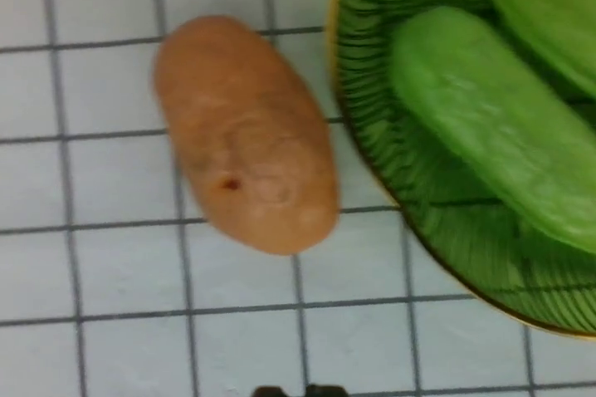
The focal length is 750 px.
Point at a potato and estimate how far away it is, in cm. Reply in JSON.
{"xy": [247, 124], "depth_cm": 26.3}
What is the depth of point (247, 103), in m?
0.26
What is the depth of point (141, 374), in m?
0.32
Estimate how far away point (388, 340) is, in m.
0.32
